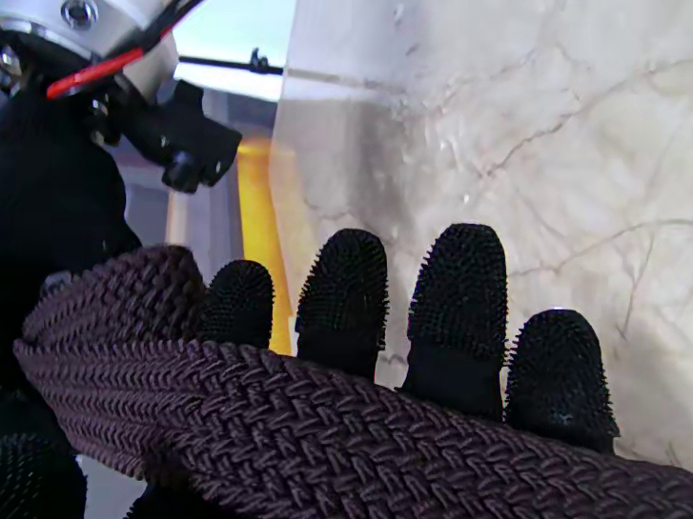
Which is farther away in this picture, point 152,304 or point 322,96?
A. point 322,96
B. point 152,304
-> A
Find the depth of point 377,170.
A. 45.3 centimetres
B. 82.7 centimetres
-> A
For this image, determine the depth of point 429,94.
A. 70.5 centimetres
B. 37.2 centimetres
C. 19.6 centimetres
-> B
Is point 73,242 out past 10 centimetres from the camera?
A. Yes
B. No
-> A
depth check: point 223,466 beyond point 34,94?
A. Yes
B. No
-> B
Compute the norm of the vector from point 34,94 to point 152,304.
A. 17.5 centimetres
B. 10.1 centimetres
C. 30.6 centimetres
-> A
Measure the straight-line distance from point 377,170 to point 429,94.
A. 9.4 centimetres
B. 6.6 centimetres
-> A
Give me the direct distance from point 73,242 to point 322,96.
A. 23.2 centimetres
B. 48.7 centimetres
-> B
